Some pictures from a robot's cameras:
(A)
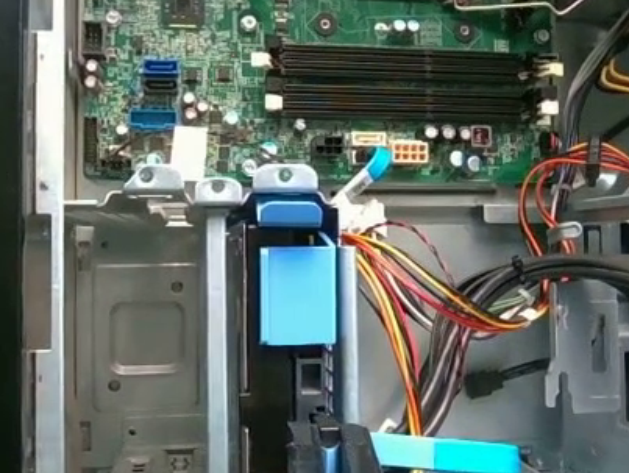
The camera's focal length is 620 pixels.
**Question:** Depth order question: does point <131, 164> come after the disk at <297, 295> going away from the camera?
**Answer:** yes

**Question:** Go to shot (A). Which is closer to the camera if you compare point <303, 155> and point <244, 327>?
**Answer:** point <244, 327>

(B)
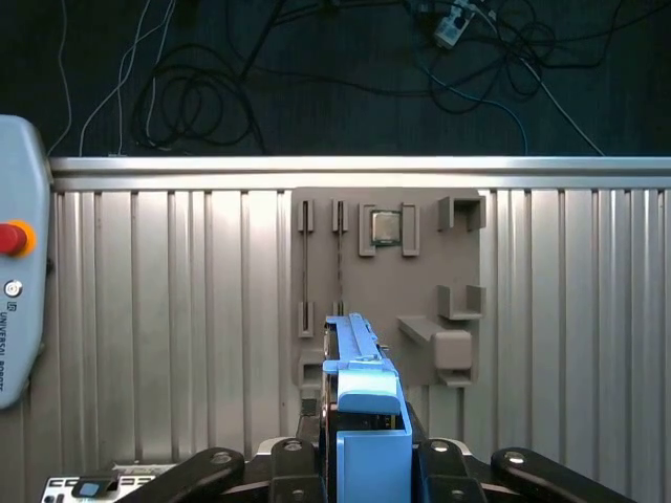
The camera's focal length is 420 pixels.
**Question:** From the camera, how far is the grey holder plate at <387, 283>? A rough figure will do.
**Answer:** ~0.45 metres

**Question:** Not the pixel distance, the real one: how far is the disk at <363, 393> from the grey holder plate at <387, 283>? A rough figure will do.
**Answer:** ~0.35 metres

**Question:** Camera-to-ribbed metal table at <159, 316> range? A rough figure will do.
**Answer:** ~0.45 metres

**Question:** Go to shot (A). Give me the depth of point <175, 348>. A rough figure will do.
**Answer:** ~0.31 metres

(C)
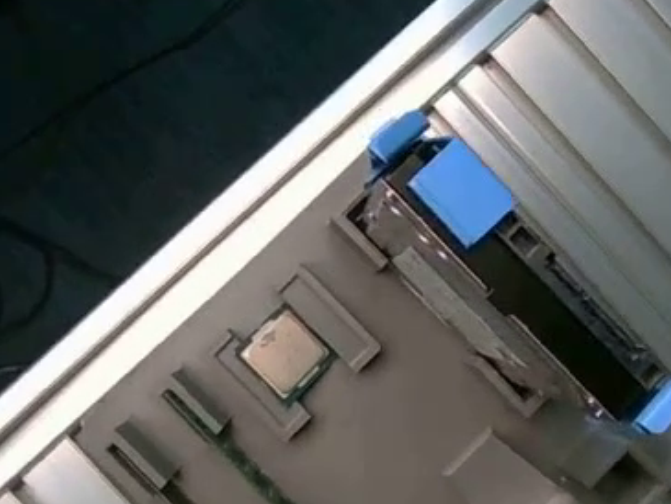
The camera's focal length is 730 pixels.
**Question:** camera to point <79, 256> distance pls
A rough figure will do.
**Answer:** ~1.21 metres

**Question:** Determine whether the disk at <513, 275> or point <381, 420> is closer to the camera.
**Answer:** the disk at <513, 275>

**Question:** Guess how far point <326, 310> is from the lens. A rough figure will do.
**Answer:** ~0.35 metres

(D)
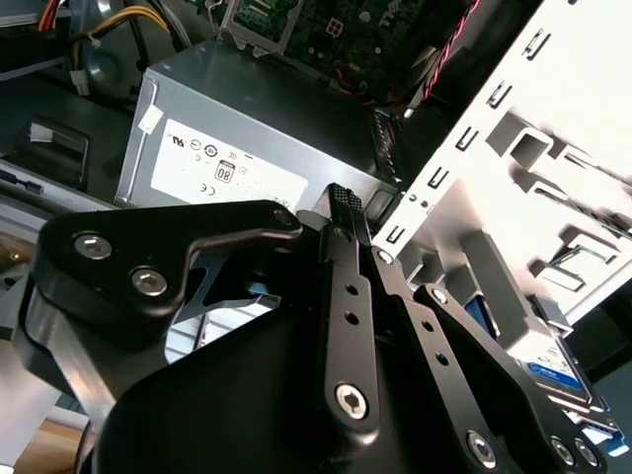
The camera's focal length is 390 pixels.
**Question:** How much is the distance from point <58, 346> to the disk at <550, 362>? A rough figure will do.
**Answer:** ~0.40 metres

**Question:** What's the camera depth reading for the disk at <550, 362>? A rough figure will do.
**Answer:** ~0.36 metres

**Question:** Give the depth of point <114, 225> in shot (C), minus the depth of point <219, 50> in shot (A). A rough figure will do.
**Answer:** 0.91 metres

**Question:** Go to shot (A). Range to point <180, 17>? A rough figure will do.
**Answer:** ~0.30 metres

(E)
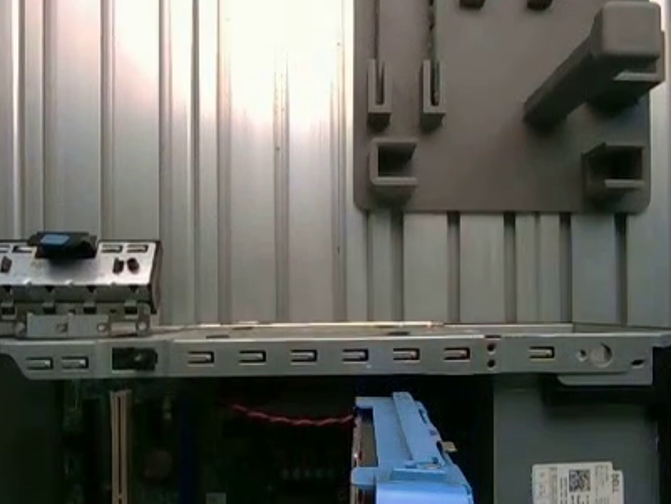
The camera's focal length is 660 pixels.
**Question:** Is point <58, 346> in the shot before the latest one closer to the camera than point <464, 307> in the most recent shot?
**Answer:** yes

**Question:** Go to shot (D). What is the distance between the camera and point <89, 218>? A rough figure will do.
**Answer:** ~0.08 metres

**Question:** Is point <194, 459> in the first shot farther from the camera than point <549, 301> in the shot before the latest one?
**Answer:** no

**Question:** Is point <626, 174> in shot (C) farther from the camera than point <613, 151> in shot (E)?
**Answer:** no

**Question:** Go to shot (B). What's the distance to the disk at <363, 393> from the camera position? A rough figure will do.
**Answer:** ~0.11 metres

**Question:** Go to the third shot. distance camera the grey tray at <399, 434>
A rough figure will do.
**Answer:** ~0.36 metres

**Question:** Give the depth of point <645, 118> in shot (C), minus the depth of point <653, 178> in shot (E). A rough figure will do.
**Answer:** -0.09 metres

